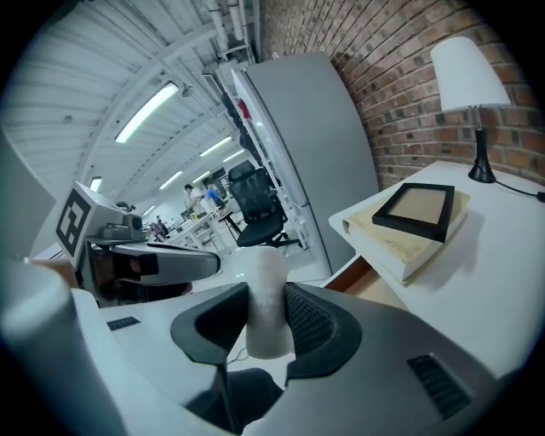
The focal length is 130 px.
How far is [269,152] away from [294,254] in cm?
108.8

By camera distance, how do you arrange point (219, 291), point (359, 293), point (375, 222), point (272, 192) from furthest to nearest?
point (272, 192) > point (359, 293) > point (375, 222) > point (219, 291)

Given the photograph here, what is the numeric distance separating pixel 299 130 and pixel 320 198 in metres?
0.383

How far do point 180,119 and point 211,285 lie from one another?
3.263 m

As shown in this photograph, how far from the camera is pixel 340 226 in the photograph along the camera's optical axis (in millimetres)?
299

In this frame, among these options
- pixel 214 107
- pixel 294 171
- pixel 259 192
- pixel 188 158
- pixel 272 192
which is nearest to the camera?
pixel 294 171

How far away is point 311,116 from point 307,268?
3.908 feet

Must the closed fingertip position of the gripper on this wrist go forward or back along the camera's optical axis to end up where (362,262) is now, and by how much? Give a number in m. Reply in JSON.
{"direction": "forward", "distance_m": 0.248}

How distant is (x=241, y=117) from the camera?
39.18 inches

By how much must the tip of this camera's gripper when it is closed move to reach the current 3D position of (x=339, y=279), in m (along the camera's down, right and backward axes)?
(0.151, 0.235, -0.268)

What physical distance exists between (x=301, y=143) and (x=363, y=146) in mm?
389

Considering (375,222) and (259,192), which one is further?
(259,192)

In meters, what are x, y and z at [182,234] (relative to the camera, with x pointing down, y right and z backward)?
(0.211, -1.132, -1.459)

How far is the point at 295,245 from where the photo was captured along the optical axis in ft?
5.102

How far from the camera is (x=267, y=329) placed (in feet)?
0.273

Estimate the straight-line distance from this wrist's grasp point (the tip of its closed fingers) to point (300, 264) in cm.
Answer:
125.4

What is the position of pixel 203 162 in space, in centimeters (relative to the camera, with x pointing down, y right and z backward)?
(-177.6, -211.6, -362.1)

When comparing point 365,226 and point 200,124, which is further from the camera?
point 200,124

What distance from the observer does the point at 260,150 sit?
3.478 ft

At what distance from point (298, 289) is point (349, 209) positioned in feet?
1.095

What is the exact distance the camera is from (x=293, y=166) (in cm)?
63.4

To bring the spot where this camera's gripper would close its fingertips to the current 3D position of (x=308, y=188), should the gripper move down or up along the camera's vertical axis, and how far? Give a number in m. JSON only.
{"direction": "up", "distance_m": 0.214}

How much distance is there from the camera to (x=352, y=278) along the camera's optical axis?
0.374 meters

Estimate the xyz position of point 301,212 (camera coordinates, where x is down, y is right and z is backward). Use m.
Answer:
(-0.034, 0.180, -0.752)

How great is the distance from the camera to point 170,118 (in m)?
1.802

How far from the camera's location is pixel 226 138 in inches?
136.09
